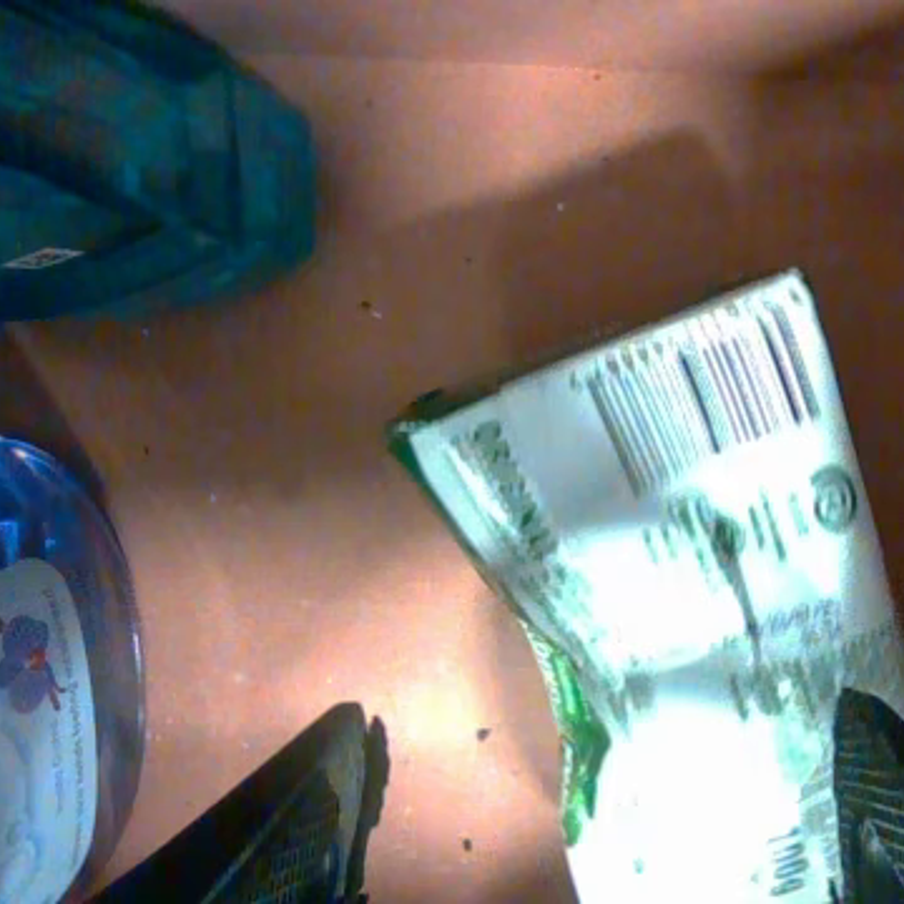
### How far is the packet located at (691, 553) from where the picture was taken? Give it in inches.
4 in from the camera.

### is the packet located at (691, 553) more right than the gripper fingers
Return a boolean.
True

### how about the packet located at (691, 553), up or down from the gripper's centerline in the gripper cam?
I'd say up.

